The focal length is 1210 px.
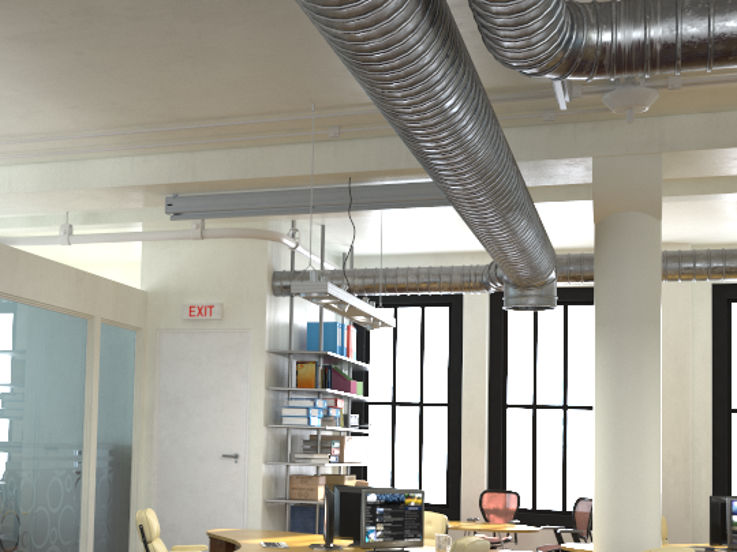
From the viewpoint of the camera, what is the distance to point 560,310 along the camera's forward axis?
24576mm

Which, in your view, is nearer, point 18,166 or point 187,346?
point 18,166

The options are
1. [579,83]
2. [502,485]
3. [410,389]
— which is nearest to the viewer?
[579,83]

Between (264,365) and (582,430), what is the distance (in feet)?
36.3

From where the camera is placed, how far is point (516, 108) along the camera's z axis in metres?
10.6

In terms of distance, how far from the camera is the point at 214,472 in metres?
14.6

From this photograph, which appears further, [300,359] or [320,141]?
[300,359]

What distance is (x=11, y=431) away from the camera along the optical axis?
11555mm

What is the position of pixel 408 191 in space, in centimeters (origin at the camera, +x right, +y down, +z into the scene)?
(34, -78, 1174)

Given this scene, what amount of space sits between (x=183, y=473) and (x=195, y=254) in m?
2.71

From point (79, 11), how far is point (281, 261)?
7.80 metres

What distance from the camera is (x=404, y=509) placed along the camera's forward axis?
11.0m

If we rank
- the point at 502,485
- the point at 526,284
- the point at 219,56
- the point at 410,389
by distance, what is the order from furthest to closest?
1. the point at 410,389
2. the point at 502,485
3. the point at 526,284
4. the point at 219,56

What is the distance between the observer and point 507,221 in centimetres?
961

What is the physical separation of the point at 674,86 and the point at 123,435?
7.54m

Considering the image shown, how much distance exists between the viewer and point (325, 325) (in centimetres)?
1613

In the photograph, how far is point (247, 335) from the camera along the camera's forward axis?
14.8 m

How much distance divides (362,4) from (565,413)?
13631 mm

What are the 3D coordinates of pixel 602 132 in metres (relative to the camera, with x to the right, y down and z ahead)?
(1.85, -1.17, 11.01)

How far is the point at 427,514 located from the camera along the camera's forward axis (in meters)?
12.9

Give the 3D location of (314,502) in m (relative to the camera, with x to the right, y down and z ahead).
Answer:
(-0.61, 2.68, 14.55)

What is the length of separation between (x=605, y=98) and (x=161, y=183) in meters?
4.10

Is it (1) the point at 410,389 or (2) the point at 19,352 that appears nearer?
(2) the point at 19,352
